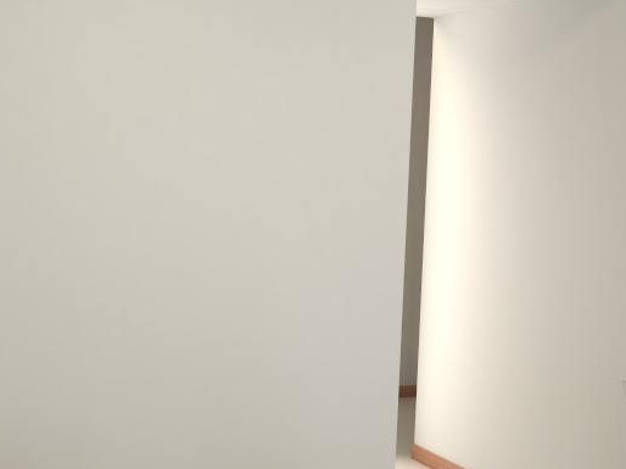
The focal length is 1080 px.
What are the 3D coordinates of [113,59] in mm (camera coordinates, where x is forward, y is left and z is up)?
(4135, 775, 684)

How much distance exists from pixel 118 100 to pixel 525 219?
103 inches

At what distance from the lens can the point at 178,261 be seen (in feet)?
14.1

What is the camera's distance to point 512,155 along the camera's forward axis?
19.8ft

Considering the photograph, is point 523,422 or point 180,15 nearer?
point 180,15

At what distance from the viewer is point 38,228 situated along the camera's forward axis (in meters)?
4.05

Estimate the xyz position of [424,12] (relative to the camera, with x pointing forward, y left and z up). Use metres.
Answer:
(6.57, -0.67, 1.34)

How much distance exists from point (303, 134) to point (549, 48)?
1863mm

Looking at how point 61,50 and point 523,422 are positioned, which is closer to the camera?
point 61,50

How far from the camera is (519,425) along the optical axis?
5951mm

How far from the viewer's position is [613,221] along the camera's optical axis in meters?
5.31

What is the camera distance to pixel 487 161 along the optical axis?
20.5 feet

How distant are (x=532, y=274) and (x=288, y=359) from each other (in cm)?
185

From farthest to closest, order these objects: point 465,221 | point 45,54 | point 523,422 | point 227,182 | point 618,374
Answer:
1. point 465,221
2. point 523,422
3. point 618,374
4. point 227,182
5. point 45,54

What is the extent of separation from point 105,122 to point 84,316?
30.0 inches

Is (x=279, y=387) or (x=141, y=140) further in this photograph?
(x=279, y=387)

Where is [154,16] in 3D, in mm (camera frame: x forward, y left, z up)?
(4191, 625, 860)

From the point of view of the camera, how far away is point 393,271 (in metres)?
4.73

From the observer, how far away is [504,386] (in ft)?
19.9

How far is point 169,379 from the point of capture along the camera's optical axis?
4.32m

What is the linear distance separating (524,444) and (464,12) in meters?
2.50

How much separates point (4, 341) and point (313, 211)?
1382mm

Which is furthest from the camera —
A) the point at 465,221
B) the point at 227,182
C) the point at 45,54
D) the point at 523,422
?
the point at 465,221
